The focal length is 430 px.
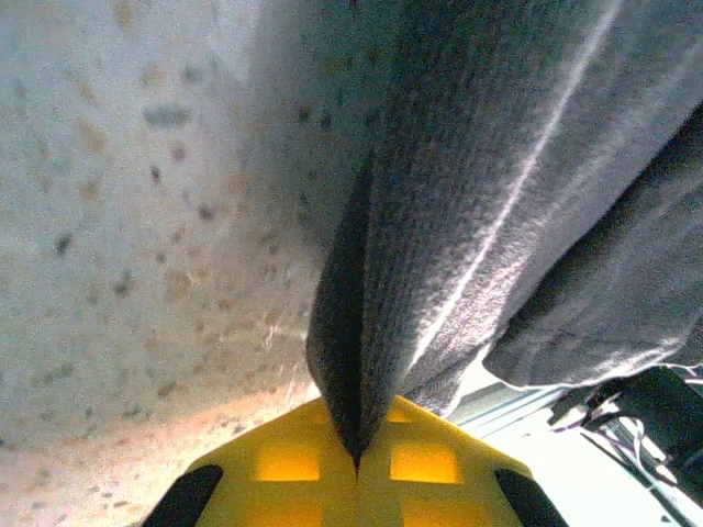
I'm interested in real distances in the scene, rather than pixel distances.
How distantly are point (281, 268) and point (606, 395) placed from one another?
39.8 cm

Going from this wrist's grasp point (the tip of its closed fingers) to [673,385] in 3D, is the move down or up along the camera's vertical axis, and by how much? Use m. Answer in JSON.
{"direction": "down", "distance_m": 0.068}

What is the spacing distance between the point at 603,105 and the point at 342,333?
0.054 m

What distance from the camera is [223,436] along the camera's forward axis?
0.102 m

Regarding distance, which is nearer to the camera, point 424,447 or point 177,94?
point 177,94

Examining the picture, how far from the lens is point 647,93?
69 mm

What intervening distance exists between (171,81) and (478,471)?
0.064 m

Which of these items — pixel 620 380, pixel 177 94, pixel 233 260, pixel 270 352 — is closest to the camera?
pixel 177 94

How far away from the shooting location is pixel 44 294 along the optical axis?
5.3 centimetres

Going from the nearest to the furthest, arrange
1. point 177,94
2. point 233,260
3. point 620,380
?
point 177,94
point 233,260
point 620,380

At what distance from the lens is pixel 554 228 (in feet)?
0.283

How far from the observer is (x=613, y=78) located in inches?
2.51

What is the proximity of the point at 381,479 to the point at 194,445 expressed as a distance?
5.7 cm

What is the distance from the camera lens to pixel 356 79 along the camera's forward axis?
0.175 ft

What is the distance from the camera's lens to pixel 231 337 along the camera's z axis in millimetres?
77

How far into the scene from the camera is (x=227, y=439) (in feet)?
0.344

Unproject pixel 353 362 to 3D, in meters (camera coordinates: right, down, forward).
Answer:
(0.000, 0.015, 0.066)

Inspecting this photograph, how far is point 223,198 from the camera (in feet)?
0.184

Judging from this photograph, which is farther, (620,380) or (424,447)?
(620,380)

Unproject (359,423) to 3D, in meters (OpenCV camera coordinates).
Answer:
(0.001, 0.027, 0.073)

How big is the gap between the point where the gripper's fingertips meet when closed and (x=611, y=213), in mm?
74

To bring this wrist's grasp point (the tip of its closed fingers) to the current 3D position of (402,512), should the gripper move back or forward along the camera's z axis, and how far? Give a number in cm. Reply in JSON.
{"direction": "back", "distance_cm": 3.8}

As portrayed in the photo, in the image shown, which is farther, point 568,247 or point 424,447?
point 568,247

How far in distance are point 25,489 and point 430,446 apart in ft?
0.246

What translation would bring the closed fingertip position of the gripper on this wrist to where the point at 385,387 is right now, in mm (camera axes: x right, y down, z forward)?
(4, -16, -30)

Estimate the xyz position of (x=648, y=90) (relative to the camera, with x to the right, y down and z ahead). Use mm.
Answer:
(48, -28, 69)

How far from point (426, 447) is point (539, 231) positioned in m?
0.045
